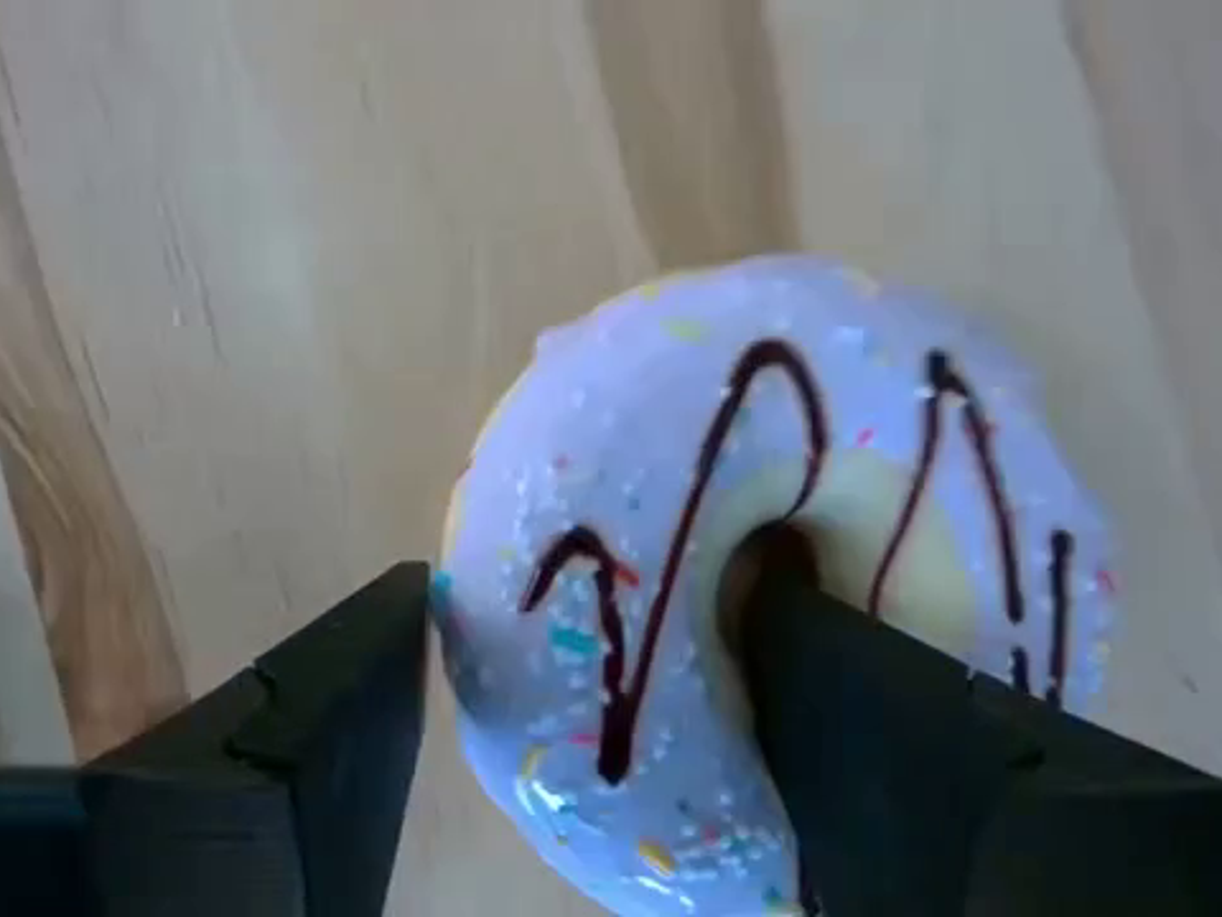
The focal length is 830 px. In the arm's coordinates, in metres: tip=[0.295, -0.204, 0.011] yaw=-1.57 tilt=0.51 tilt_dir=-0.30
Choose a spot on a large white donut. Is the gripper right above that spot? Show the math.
Large white donut: pixel (798, 485)
Going straight down, the gripper lands at: (599, 610)
Gap right in the picture ≈ 0.020 m
Gap up in the picture ≈ 0.015 m
Picture right, in the arm's axes = (cos(yaw), sin(yaw)) = (cos(-1.57), sin(-1.57)) = (0.001, -1.000)
Picture up, in the arm's axes = (-sin(yaw), cos(yaw)) = (1.000, 0.001)
Move = gap right · picture right + gap up · picture up = 0.020 · (0.001, -1.000) + 0.015 · (1.000, 0.001) = (0.015, -0.020) m
Target = tip + move = (0.295, -0.204) + (0.015, -0.020) = (0.310, -0.224) m
Distance to move = √(0.015² + (-0.020)²) = 0.025 m
Lined up (within 0.02 m)? 0.025 ≥ 0.02, so no
